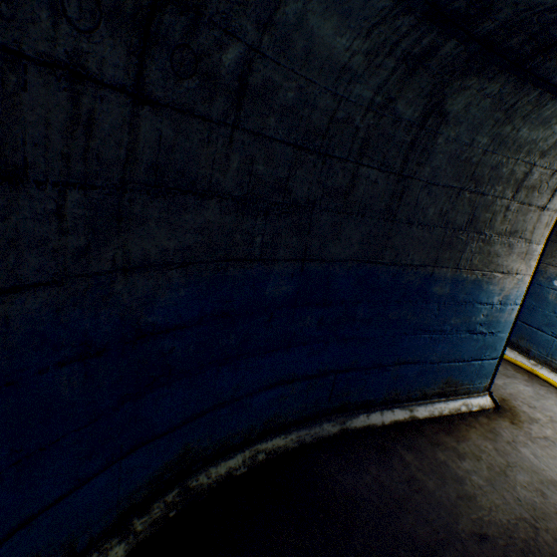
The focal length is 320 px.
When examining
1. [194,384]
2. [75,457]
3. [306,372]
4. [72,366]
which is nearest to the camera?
[72,366]

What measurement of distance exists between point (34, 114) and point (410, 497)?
10.0 feet

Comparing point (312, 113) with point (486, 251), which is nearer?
point (312, 113)

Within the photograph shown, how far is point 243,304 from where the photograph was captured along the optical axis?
6.40 feet

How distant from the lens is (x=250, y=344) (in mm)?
2097

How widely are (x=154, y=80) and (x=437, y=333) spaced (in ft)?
9.81

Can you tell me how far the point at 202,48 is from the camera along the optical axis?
1226mm

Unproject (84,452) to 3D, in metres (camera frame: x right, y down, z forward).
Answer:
(-0.85, 0.76, 1.46)

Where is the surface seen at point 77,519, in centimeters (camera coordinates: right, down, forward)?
(-92, 111, 155)

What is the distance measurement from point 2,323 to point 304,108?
1.58 meters

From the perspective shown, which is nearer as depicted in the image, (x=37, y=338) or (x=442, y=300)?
(x=37, y=338)

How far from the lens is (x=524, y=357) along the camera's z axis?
16.0ft

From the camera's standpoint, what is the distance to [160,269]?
149 centimetres

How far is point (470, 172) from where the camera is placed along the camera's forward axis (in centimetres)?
246

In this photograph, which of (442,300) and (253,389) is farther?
(442,300)

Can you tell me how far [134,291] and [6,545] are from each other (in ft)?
3.41

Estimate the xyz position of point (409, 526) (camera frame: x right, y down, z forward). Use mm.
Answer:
(890, 1679, 2167)

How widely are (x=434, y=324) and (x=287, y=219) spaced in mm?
1929

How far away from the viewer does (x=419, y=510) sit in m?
2.29

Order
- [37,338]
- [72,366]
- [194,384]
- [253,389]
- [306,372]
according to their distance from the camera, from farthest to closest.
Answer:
[306,372]
[253,389]
[194,384]
[72,366]
[37,338]

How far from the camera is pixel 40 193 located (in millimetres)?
1019

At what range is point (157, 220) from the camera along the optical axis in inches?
55.2

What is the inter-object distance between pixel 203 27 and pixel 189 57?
11cm
